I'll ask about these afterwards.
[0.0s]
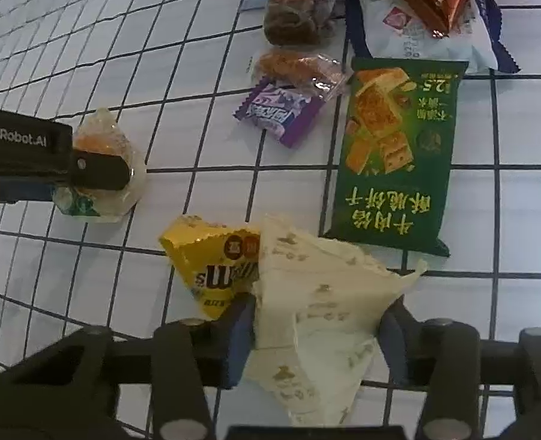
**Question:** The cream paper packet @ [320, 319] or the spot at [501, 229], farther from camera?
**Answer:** spot at [501, 229]

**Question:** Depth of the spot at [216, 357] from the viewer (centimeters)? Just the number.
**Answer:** 9.4

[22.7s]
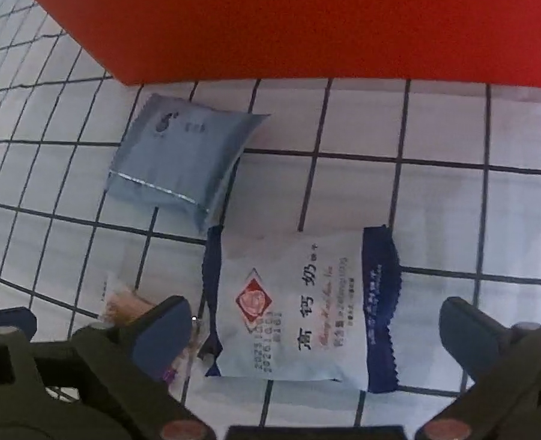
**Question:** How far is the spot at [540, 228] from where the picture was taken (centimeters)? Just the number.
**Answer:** 15.8

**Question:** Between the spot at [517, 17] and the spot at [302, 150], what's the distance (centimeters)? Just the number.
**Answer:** 11.1

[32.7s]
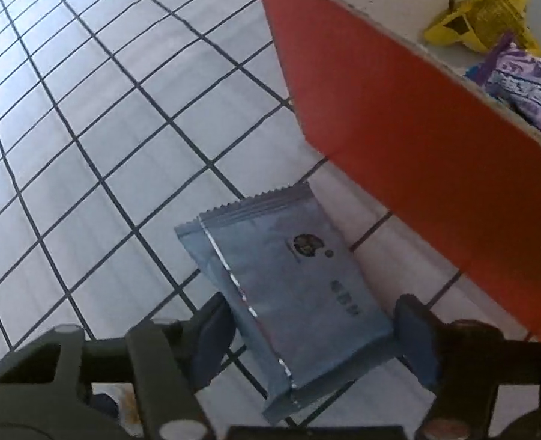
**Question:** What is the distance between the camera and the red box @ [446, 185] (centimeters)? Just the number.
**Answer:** 11.2

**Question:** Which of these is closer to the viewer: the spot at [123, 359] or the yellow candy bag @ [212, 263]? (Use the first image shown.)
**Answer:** spot at [123, 359]

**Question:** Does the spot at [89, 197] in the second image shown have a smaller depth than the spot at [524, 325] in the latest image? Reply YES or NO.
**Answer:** NO.

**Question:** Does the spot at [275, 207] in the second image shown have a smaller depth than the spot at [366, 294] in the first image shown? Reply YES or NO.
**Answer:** NO.

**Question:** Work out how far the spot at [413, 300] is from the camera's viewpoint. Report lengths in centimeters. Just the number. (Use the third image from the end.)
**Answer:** 17.3

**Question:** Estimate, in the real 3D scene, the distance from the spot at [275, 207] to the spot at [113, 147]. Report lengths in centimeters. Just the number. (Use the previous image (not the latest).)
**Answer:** 10.8

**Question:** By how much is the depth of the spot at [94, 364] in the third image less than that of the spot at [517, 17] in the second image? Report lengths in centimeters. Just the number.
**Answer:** 4.5

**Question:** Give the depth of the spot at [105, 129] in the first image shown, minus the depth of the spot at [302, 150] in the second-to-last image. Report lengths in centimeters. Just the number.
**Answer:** 3.1

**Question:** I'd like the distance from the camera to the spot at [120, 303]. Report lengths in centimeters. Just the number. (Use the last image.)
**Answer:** 19.3

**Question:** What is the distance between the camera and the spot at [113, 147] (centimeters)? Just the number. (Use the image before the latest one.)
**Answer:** 24.5

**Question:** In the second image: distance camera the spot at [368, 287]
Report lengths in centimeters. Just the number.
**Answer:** 16.3

